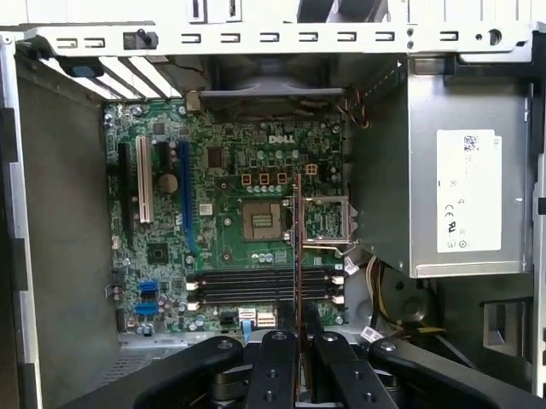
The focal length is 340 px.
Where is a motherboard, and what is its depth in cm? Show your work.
Pixel: (201, 187)
Edges: (111, 218), (349, 214)
Span in pixels = sqrt((349 - 111)^2 + (218 - 214)^2) = 238 px
True span ≈ 24.5 cm
Distance = focal length * true span / span in pixels = 340 * 24.5 / 238 = 35.0 cm
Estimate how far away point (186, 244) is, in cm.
35.5
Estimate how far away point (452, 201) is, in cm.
21.5
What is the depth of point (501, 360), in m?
0.254
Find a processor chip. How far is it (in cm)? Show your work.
Pixel: (262, 226)
Edges: (262, 201), (262, 240)
Span in pixels = 240 - 201 = 39 px
True span ≈ 4.1 cm
Distance = focal length * true span / span in pixels = 340 * 4.1 / 39 = 35.7 cm
